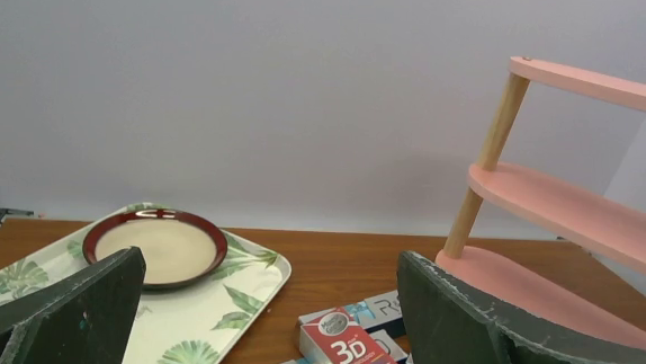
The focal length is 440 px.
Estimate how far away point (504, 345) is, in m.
0.08
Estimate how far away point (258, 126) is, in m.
0.74
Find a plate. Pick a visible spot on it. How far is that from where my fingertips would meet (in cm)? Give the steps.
Where the fingertips would meet: pixel (268, 262), depth ≈ 14.8 cm
Plate: pixel (181, 247), depth ≈ 66.4 cm
Forward = object depth - fingertip depth = 66.4 - 14.8 = 51.6 cm
Right of the fingertips ≈ -16.0 cm
Down from the fingertips ≈ 6.3 cm
Straight-line distance = √(forward² + right² + down²) = √(51.6² + (-16.0)² + 6.3²) = 54.4 cm
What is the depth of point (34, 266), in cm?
58.3
